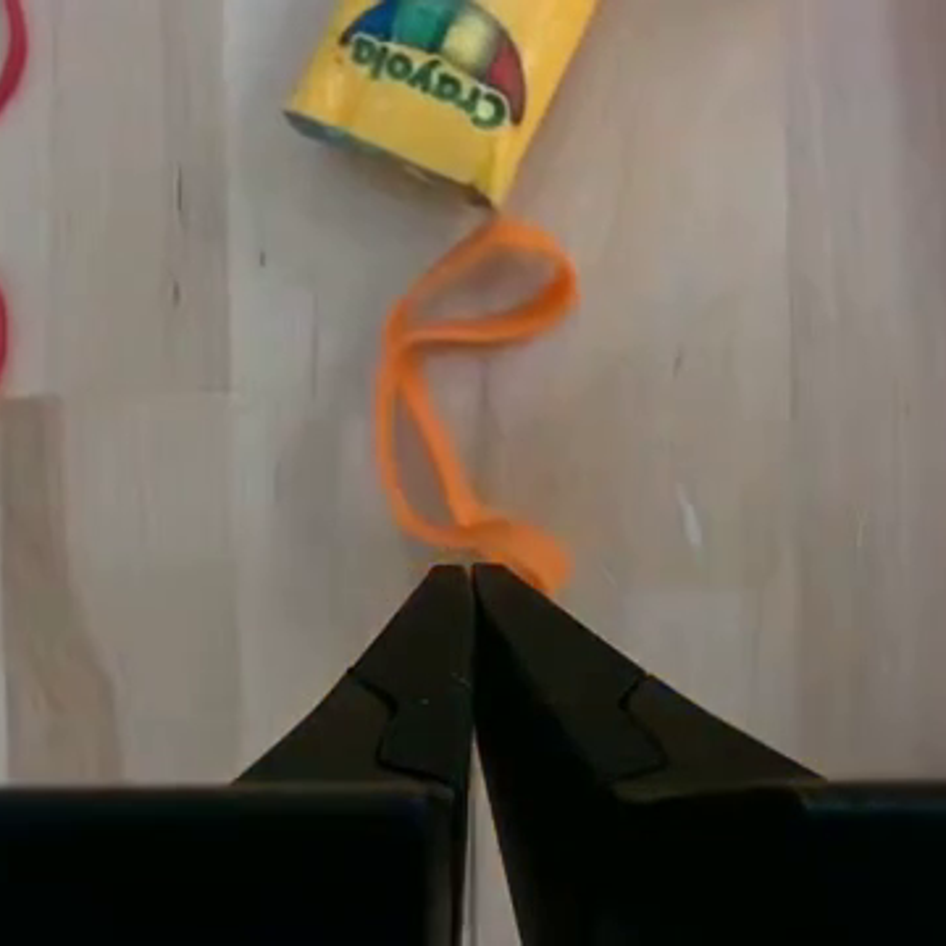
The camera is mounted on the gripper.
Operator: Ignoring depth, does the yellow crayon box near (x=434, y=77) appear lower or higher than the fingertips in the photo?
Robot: higher
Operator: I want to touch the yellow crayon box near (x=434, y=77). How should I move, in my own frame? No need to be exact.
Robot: 1 cm to the left, 6 cm up and 3 cm forward
